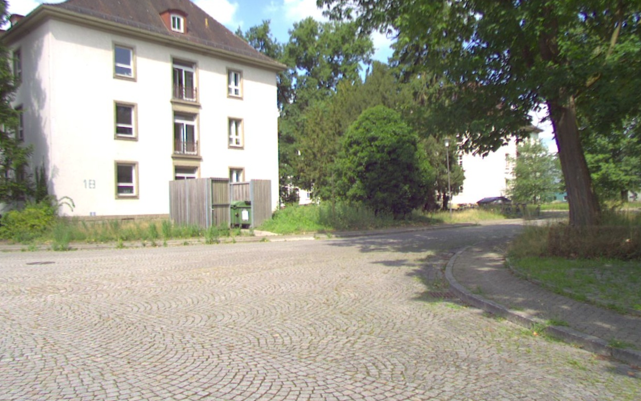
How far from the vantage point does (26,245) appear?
2276cm

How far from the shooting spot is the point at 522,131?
16002 mm

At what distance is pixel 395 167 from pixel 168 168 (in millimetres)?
14565

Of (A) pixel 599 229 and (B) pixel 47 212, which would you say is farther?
(B) pixel 47 212

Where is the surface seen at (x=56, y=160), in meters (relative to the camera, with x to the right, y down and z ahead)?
(-14.46, -2.12, 28.28)

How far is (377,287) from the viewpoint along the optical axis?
961cm

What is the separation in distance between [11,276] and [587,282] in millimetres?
11750

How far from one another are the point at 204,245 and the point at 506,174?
5646 cm

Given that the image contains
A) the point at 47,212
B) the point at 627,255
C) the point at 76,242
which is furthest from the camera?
the point at 47,212

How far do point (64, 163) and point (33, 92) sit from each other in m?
5.10

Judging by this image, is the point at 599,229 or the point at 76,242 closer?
the point at 599,229

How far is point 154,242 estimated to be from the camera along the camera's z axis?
21.4m

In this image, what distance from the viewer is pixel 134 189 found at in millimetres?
31752

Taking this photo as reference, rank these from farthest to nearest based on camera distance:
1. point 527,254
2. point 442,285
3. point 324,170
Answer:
point 324,170 > point 527,254 > point 442,285

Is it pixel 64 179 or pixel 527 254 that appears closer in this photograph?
pixel 527 254

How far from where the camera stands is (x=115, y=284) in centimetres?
1008

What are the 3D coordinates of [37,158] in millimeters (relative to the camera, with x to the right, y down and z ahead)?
(-16326, -2367, 29788)

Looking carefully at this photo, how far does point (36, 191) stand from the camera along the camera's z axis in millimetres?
27108

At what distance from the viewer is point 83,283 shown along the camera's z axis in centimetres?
1054

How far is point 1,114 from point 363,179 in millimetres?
19057

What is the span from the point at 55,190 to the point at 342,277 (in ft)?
76.0

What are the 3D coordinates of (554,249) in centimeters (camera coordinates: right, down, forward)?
(550, 114, 1225)

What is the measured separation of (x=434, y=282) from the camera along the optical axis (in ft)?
33.9
